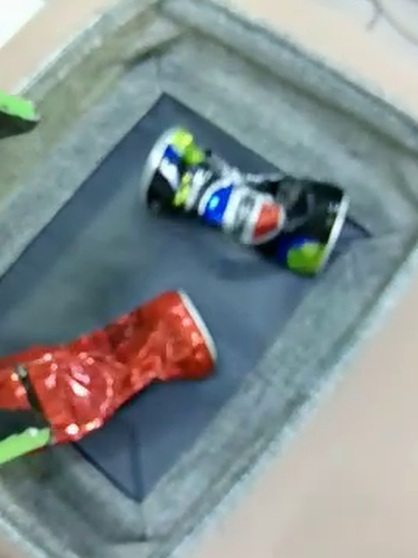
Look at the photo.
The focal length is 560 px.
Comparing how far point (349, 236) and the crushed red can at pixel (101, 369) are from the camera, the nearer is the crushed red can at pixel (101, 369).
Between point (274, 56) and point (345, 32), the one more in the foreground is point (274, 56).
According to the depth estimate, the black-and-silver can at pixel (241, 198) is 0.312 meters from the camera.
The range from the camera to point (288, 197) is 0.312 meters.
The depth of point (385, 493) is 0.308 meters.
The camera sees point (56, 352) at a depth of 0.294 meters.
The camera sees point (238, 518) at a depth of 0.307 meters.
